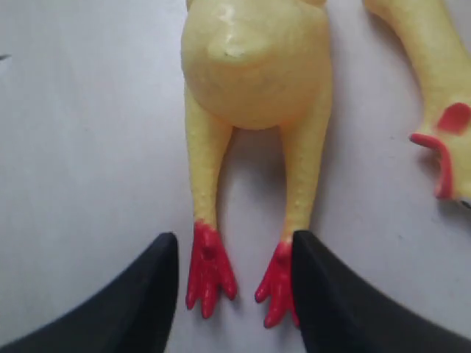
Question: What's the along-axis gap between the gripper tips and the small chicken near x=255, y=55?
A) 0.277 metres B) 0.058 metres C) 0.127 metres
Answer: B) 0.058 metres

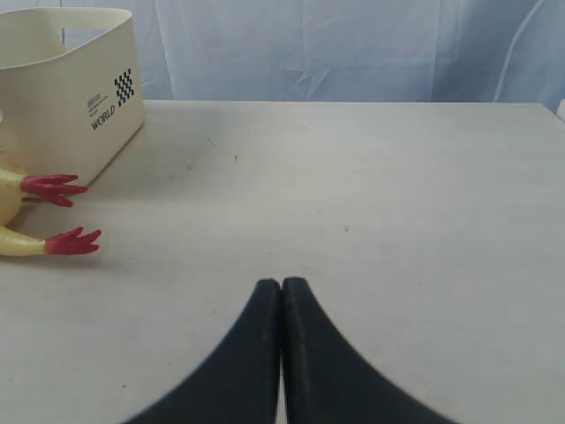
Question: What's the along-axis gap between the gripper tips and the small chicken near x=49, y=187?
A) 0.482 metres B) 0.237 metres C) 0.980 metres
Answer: B) 0.237 metres

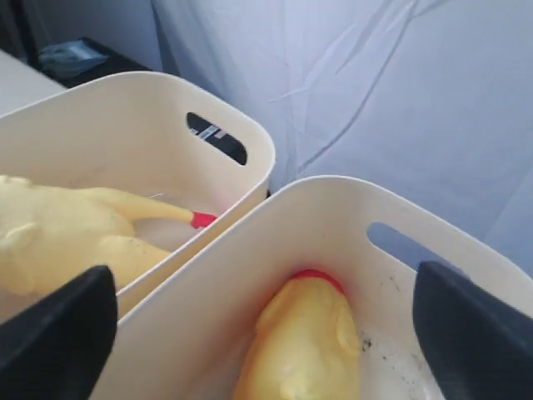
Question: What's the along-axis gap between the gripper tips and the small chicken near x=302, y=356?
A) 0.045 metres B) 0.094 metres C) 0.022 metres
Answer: B) 0.094 metres

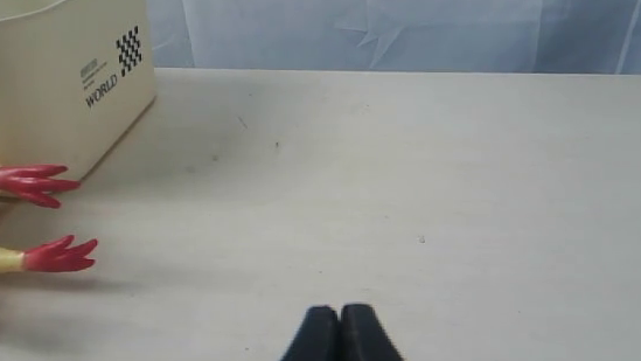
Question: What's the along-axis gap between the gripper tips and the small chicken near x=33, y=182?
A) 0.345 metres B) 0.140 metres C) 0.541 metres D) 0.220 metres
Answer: D) 0.220 metres

